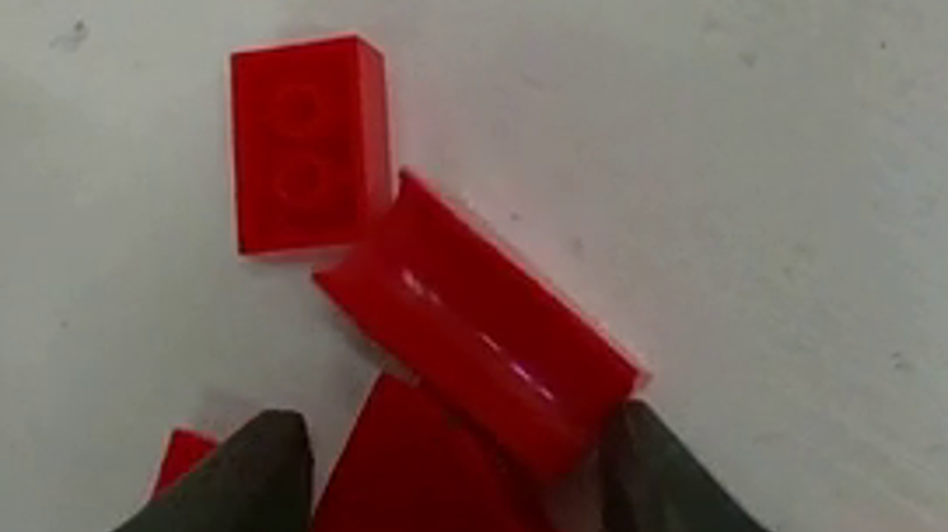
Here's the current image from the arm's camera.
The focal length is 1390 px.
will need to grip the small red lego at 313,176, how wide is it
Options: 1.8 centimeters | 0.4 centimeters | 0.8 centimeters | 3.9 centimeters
1.8 centimeters
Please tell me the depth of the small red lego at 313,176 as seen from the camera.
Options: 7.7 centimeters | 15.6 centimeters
15.6 centimeters
